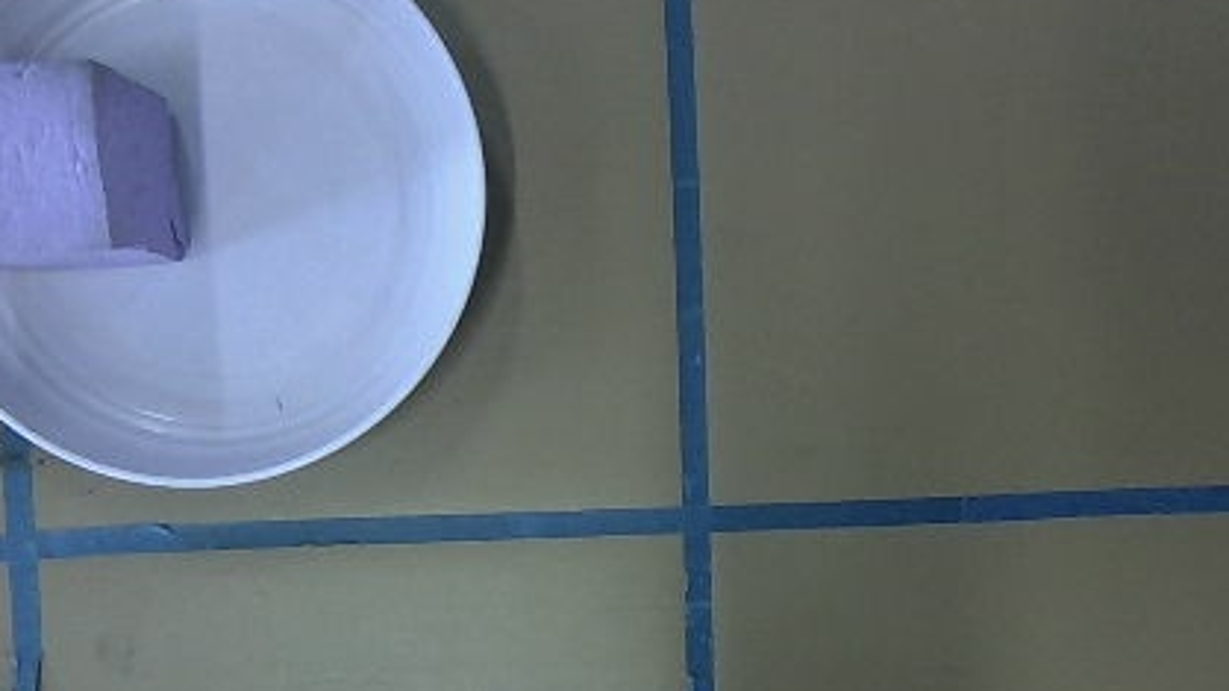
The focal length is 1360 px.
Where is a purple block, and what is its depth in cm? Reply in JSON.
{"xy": [33, 160], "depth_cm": 41.8}
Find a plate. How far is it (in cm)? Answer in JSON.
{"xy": [216, 366], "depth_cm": 48.1}
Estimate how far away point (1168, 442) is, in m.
0.50
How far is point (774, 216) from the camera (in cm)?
49.2
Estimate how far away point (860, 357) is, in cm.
49.4
